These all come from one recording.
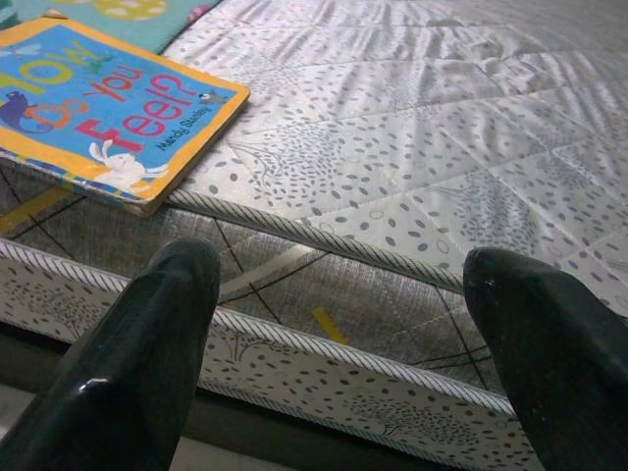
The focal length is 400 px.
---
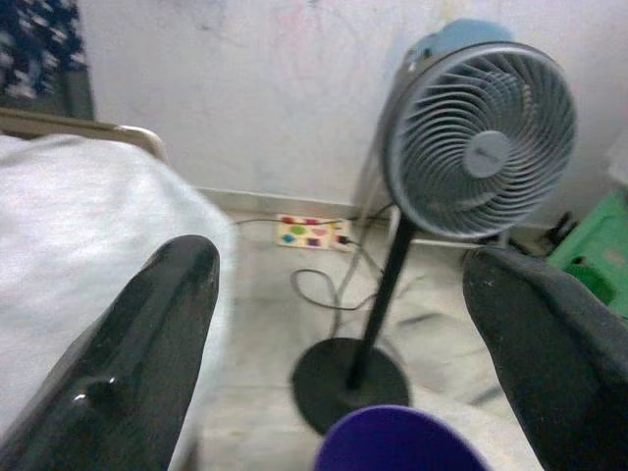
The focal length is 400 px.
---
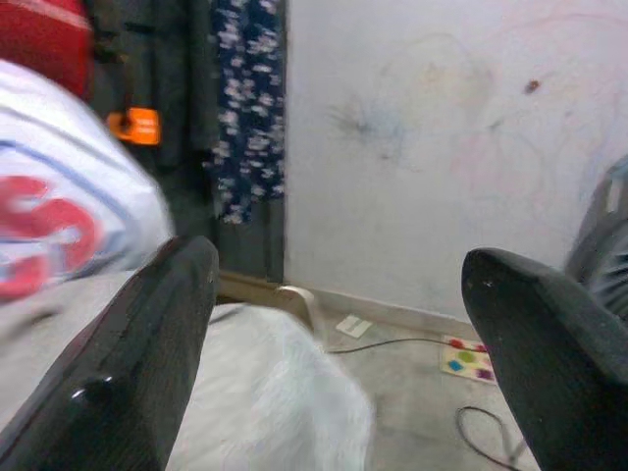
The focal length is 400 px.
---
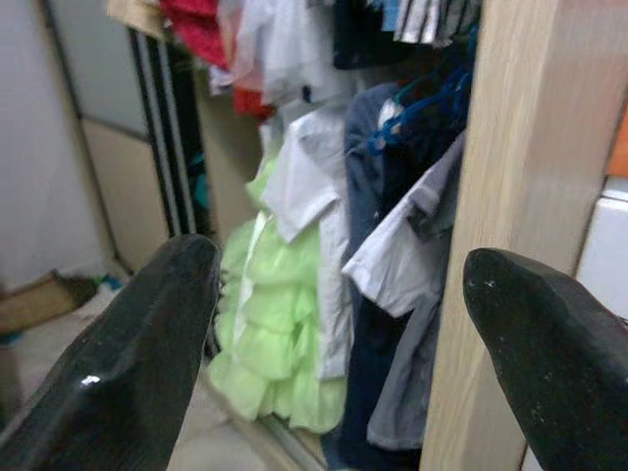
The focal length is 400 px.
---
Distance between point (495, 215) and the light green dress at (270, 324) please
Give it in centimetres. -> 50.4 cm
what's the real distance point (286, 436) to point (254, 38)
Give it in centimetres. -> 78.9 cm
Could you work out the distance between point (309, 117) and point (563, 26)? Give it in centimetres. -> 40.0 cm
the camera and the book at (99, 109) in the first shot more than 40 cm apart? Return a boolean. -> false
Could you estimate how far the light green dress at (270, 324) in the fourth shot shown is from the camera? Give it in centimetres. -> 71.5 cm
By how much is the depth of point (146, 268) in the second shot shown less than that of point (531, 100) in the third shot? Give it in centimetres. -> 102.9 cm
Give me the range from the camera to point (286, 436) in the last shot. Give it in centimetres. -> 87.6 cm
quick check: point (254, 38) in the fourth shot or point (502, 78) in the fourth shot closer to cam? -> point (502, 78) in the fourth shot
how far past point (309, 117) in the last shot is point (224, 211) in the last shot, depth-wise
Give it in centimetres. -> 34.3 cm
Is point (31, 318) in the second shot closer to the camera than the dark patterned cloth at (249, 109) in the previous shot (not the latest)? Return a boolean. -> true
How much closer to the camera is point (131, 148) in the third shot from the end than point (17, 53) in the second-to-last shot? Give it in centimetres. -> 6.0 cm
